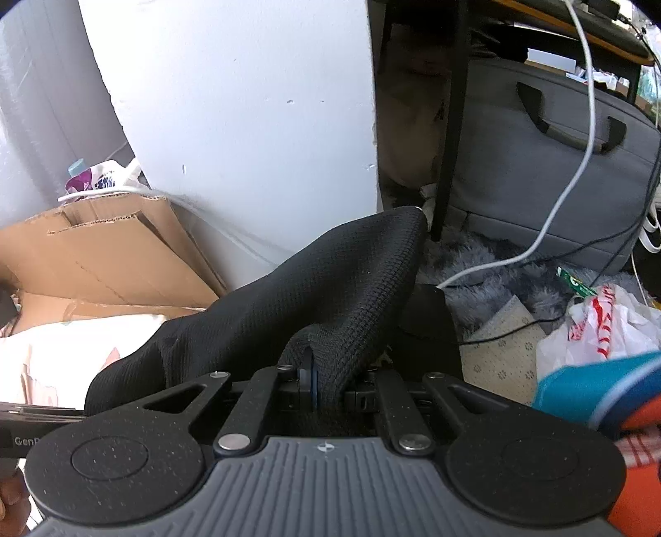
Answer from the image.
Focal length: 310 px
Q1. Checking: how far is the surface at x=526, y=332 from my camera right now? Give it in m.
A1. Seen from the camera, the surface at x=526, y=332 lies at a depth of 0.333 metres.

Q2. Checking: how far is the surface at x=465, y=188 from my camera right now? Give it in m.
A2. Seen from the camera, the surface at x=465, y=188 lies at a depth of 0.428 metres.

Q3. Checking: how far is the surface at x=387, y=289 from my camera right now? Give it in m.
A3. Seen from the camera, the surface at x=387, y=289 lies at a depth of 0.102 metres.

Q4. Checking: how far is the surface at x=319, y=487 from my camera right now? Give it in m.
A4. Seen from the camera, the surface at x=319, y=487 lies at a depth of 0.044 metres.

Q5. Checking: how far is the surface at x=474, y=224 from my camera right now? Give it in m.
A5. Seen from the camera, the surface at x=474, y=224 lies at a depth of 0.461 metres.

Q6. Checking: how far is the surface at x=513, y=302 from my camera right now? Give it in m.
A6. Seen from the camera, the surface at x=513, y=302 lies at a depth of 0.367 metres.

